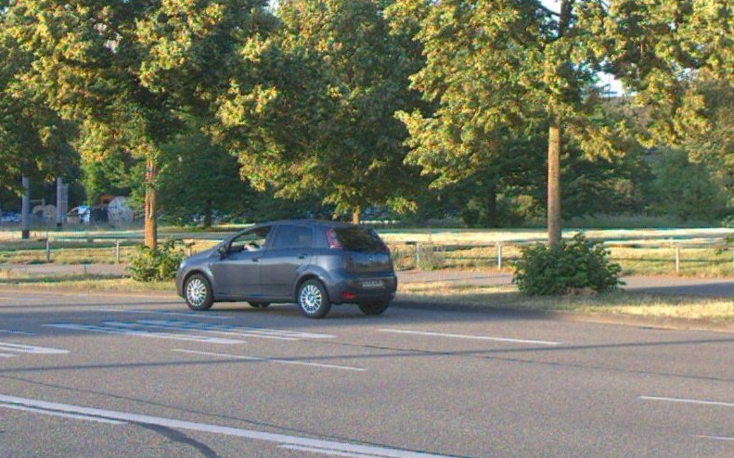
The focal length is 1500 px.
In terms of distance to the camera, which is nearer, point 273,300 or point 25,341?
point 25,341

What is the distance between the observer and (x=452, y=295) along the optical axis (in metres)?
27.4

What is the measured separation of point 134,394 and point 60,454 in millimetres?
3324

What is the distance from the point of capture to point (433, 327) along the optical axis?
2143 centimetres

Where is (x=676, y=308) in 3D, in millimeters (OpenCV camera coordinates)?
(4828, 1174, 23811)

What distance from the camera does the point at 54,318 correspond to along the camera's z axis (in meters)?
22.4

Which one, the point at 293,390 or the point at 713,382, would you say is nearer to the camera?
the point at 293,390

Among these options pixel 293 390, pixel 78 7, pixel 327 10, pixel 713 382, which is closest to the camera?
pixel 293 390

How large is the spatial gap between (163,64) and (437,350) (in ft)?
49.4

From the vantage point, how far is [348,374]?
14772mm

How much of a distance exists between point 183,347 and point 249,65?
14.9 metres

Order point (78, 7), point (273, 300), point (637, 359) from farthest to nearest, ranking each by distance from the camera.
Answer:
point (78, 7) > point (273, 300) > point (637, 359)

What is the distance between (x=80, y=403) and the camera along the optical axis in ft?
39.0

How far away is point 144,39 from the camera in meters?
31.2

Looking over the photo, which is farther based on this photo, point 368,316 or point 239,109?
point 239,109

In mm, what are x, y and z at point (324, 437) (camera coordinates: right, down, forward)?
(-300, 1381, 10458)

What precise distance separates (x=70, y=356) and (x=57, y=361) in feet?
2.04

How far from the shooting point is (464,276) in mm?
33694

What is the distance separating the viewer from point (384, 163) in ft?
124

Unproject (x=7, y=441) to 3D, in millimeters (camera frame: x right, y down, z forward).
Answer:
(-2396, 1358, 9897)

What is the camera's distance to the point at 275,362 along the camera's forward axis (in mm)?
15665

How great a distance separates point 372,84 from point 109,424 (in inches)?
1178

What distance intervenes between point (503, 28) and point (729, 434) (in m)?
15.6
